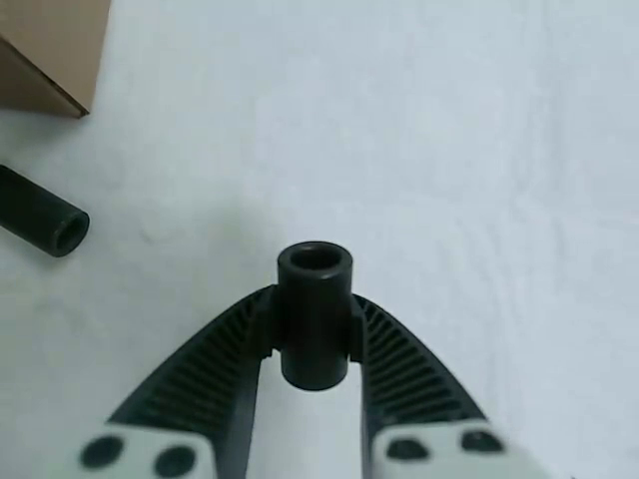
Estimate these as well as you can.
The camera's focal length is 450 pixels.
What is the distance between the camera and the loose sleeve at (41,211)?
Estimated at 15.0 cm.
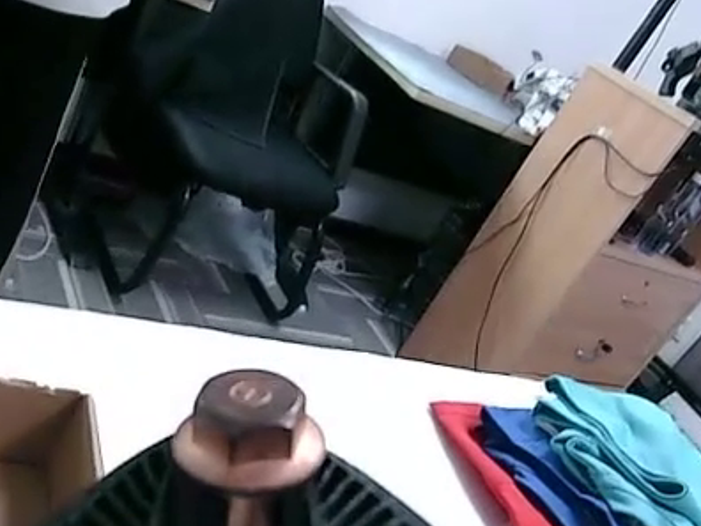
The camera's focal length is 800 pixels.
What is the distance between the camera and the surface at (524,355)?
Estimated at 190.9 cm.
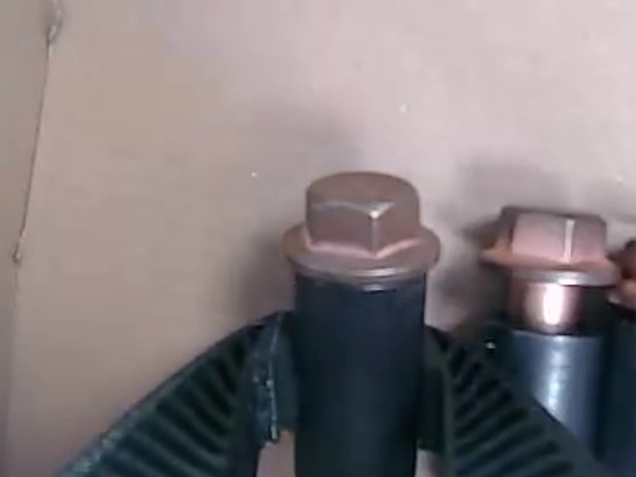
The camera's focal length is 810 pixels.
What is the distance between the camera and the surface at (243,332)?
Estimated at 12.6 cm.
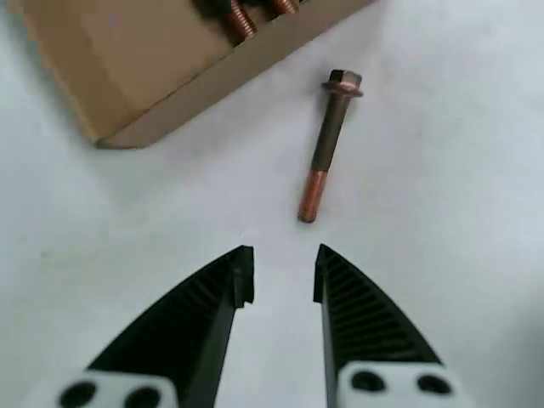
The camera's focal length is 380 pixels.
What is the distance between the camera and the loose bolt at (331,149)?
Estimated at 18.8 cm.
